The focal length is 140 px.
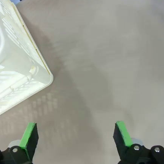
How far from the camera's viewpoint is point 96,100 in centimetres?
25.0

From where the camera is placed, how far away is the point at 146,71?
0.251 metres

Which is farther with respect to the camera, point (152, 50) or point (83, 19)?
point (83, 19)

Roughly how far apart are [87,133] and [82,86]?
0.287 ft

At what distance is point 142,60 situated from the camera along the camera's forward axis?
25.5cm

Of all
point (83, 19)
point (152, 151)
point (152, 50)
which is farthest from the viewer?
point (83, 19)

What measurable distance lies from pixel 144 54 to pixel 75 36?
14.5 cm

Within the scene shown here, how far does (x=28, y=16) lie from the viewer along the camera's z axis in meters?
0.290

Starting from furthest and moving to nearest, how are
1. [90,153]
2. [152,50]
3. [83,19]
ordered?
[83,19]
[152,50]
[90,153]

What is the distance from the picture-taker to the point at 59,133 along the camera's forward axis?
0.244 m

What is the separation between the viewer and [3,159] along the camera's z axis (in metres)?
0.078

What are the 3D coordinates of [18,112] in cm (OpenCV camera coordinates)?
(-12.7, 6.2, 25.5)

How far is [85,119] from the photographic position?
0.245m

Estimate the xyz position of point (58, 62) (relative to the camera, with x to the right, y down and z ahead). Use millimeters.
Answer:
(-45, -38, 266)

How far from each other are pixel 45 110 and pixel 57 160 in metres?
0.104

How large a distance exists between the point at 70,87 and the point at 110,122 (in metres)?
0.099

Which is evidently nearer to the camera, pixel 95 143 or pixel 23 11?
pixel 95 143

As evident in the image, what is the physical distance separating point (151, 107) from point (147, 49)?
114 mm

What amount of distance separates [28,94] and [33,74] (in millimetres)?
85

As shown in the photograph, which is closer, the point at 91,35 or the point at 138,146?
the point at 138,146

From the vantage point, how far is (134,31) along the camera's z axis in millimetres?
266

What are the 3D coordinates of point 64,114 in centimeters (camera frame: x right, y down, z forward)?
(-3.2, 6.1, 24.9)

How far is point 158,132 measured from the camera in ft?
0.759
